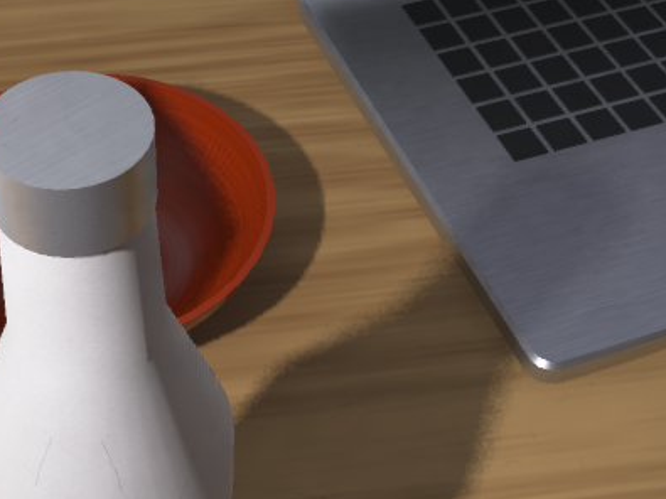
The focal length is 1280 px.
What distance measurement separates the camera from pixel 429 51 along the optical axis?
58.3cm

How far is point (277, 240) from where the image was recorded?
1.693 ft

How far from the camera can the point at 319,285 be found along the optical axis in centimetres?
50.2

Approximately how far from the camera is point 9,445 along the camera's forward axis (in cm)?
26.2

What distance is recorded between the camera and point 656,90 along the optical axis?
57.4 cm
